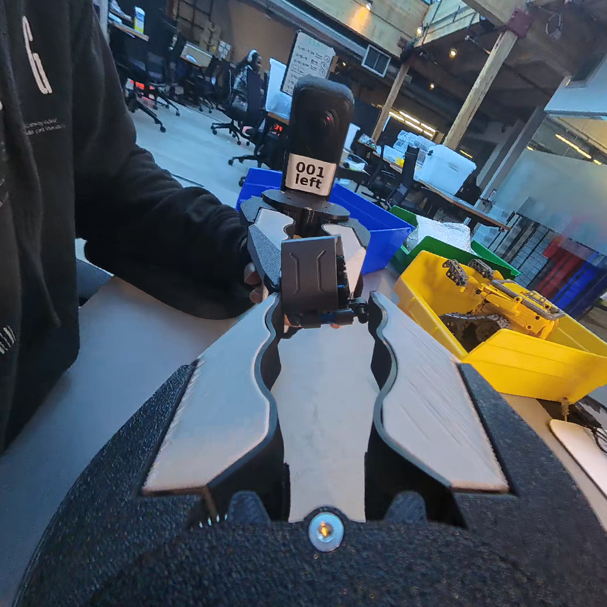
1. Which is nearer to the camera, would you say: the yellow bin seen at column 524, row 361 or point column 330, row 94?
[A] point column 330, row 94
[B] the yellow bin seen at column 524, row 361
A
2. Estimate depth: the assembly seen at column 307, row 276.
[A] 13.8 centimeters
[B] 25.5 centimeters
A
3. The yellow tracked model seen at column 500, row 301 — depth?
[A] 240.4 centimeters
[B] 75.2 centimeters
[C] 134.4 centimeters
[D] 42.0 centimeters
D
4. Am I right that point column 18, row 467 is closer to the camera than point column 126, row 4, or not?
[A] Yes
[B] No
A
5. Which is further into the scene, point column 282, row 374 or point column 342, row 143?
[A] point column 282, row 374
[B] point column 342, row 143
A
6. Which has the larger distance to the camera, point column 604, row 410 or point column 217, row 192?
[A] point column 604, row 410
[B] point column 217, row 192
B
